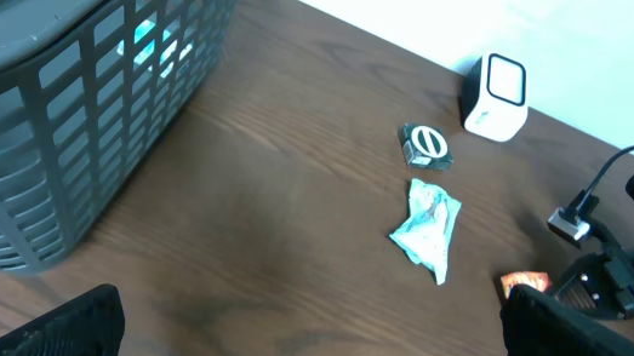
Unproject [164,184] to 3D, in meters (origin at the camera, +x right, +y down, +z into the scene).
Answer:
(-0.162, 0.007, 0.414)

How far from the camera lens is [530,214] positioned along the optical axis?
1.905ft

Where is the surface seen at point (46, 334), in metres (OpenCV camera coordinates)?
(-0.050, 0.029, 0.072)

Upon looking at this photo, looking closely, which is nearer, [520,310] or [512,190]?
[520,310]

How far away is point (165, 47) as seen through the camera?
28.3cm

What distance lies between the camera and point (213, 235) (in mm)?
401

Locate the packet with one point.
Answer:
[524, 279]

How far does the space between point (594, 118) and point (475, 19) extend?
0.310 m

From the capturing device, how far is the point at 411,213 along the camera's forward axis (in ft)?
1.607

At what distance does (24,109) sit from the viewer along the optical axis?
16.5cm

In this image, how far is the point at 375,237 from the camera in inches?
18.33

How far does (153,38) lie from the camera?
255 millimetres

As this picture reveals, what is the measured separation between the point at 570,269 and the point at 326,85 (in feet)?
1.276

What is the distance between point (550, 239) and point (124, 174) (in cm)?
55.8

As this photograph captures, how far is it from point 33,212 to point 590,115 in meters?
0.864

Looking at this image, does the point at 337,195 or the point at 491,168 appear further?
the point at 491,168

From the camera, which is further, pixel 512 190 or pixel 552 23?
pixel 552 23

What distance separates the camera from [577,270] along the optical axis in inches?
17.03
